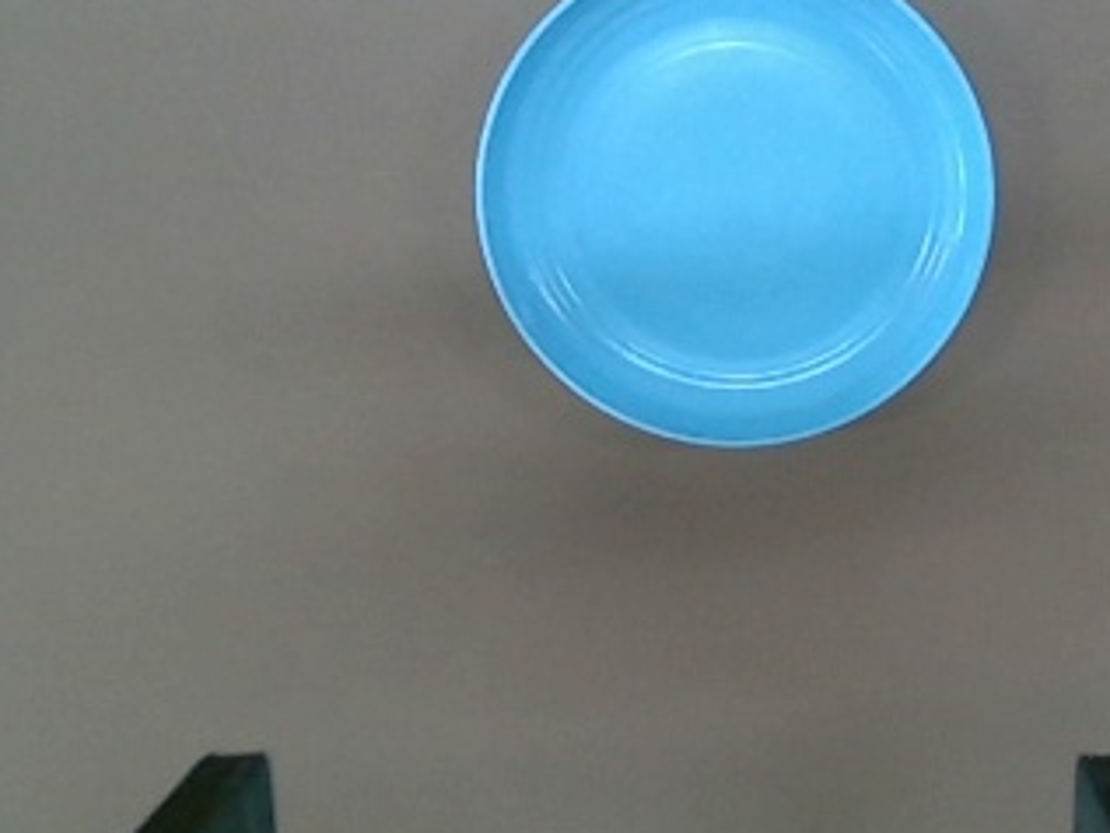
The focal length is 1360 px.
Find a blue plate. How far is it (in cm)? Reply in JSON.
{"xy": [733, 187], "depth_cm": 53.7}
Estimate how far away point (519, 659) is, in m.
0.59
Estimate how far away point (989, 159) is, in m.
0.51
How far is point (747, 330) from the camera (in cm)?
54.7
